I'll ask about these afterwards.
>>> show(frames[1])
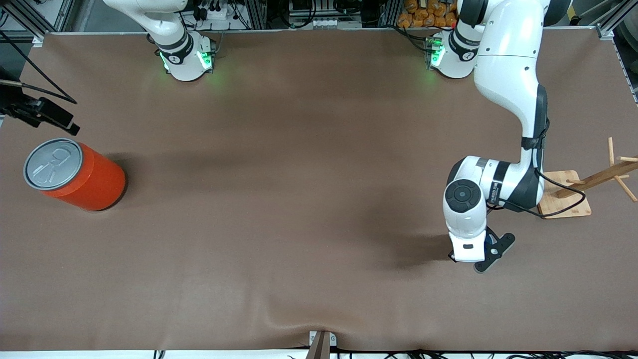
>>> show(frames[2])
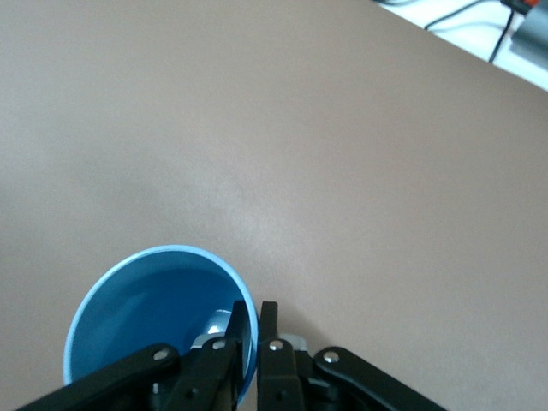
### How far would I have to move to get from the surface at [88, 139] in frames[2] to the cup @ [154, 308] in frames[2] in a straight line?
A string stretched from the surface at [88, 139] in frames[2] to the cup @ [154, 308] in frames[2] would measure 219 mm.

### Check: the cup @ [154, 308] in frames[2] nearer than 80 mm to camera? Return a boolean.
false

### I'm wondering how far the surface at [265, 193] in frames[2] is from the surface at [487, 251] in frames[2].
distance from the surface at [487, 251] in frames[2] to the surface at [265, 193] in frames[2] is roughly 167 mm

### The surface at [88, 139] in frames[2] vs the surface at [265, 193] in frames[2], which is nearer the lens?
Between the surface at [88, 139] in frames[2] and the surface at [265, 193] in frames[2], the one that comes first in depth is the surface at [265, 193] in frames[2].

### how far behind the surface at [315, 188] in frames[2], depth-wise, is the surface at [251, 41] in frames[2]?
Compared with the surface at [315, 188] in frames[2], the surface at [251, 41] in frames[2] is farther from the lens by 52 mm.

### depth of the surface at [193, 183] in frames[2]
The camera is separated from the surface at [193, 183] in frames[2] by 283 mm.

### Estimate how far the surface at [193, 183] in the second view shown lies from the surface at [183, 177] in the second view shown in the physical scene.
A string stretched from the surface at [183, 177] in the second view shown to the surface at [193, 183] in the second view shown would measure 11 mm.

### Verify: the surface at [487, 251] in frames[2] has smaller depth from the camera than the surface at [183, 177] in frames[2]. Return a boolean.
true

